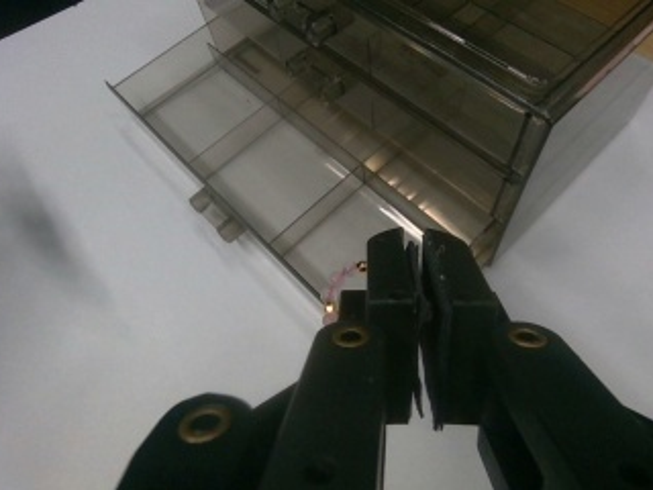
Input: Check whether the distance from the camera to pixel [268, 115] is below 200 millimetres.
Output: nope
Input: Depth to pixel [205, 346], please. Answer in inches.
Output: About 8.5 inches from the camera.
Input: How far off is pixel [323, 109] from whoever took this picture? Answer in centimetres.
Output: 26.7 centimetres.
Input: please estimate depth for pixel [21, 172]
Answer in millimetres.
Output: Depth: 285 millimetres.
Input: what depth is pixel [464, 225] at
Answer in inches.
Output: About 8.7 inches.
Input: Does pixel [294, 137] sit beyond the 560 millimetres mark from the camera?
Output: nope
